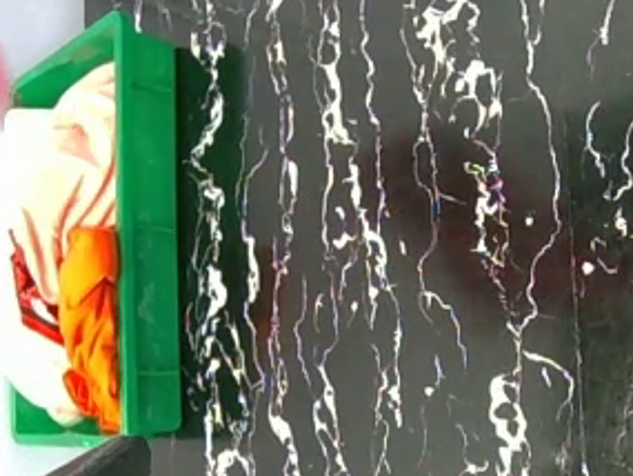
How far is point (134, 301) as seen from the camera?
0.740 meters

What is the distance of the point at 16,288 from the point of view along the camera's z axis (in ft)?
2.823

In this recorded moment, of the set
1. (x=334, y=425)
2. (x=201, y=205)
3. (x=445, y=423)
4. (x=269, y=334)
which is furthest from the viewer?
(x=201, y=205)

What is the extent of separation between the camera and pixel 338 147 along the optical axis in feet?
2.068

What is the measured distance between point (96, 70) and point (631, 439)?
0.598 meters

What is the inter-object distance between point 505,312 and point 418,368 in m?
0.078

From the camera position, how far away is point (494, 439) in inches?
19.46

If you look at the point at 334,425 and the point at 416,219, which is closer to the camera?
the point at 416,219

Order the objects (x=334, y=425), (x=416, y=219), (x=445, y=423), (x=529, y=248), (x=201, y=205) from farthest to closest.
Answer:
1. (x=201, y=205)
2. (x=334, y=425)
3. (x=416, y=219)
4. (x=445, y=423)
5. (x=529, y=248)

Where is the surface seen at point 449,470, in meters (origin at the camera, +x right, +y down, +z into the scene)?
(0.082, 0.143, 0.519)

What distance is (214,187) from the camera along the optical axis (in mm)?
754

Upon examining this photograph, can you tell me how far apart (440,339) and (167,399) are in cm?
30.7

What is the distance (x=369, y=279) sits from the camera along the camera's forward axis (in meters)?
0.592

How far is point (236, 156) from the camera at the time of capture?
73.0cm

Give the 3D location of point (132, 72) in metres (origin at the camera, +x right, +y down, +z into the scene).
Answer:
(-0.154, -0.137, 0.776)

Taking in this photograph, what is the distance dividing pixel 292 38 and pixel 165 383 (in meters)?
0.304

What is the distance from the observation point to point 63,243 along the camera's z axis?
806mm

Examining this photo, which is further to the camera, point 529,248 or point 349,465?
point 349,465

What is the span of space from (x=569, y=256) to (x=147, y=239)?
406 millimetres

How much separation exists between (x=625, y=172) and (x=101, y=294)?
1.442ft

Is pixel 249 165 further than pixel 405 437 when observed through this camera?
Yes

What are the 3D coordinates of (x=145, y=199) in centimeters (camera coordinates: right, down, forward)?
(-14.3, -3.1, 76.6)

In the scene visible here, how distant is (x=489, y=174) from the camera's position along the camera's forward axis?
0.518 meters
